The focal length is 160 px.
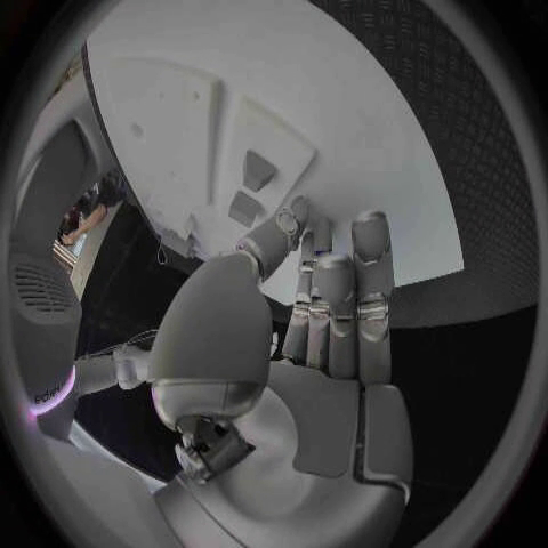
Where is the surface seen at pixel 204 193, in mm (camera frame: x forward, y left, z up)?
(139, 72, 65)

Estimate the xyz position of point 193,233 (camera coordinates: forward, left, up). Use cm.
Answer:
(23.9, 14.0, 5.5)

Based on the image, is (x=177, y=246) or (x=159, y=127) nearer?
(x=159, y=127)

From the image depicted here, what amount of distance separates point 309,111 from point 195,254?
325mm

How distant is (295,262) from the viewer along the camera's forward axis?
0.673 feet

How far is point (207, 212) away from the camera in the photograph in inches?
6.98

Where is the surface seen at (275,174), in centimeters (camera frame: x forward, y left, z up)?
(9.8, 0.0, 5.5)

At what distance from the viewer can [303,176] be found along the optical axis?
10.3cm

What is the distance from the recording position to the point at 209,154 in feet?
0.331

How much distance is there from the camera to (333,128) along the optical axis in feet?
0.227

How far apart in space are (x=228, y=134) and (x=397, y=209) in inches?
5.10

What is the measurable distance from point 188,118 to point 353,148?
0.108m

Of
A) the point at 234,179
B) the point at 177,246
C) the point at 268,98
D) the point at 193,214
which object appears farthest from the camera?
the point at 177,246

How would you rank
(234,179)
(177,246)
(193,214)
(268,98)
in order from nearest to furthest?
(268,98) < (234,179) < (193,214) < (177,246)

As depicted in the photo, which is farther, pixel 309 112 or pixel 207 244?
pixel 207 244

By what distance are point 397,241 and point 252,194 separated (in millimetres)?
130

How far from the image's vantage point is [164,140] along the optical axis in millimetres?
94

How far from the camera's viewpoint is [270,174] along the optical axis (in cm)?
9.0

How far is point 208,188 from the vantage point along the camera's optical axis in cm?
13.5

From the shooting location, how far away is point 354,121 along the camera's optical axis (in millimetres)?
62

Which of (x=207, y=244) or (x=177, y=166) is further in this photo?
(x=207, y=244)

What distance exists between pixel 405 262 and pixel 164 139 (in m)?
0.243

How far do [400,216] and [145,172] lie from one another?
0.267 metres
